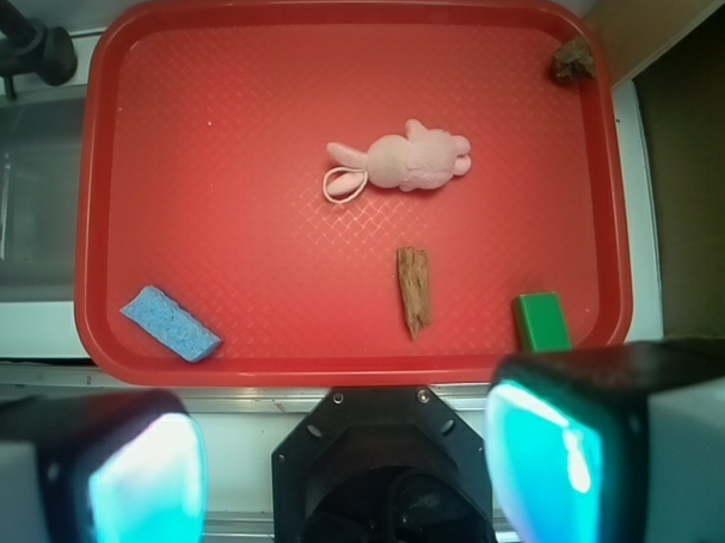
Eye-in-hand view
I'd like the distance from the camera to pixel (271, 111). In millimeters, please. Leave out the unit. 305
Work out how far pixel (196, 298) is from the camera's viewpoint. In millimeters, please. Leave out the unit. 288
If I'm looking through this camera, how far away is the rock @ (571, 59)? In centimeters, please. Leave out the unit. 29.6
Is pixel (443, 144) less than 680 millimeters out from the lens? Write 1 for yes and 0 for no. 1
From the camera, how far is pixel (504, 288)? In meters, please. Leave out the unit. 0.302
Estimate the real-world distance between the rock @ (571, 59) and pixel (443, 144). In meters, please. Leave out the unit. 0.132
